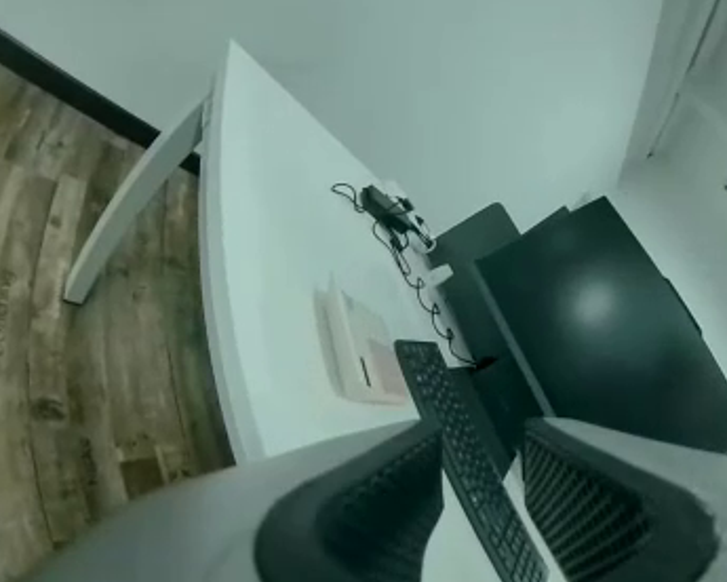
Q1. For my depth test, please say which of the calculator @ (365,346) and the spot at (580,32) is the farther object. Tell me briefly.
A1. The spot at (580,32) sits farther back.

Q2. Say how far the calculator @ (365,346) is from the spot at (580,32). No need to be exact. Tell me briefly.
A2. Around 172 centimeters.

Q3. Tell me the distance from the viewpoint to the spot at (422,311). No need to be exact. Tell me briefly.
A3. Its depth is about 61 centimeters.

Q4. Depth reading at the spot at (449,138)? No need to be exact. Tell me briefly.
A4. Estimated at 144 centimeters.

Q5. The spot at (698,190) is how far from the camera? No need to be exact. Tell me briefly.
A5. The depth is 187 centimeters.

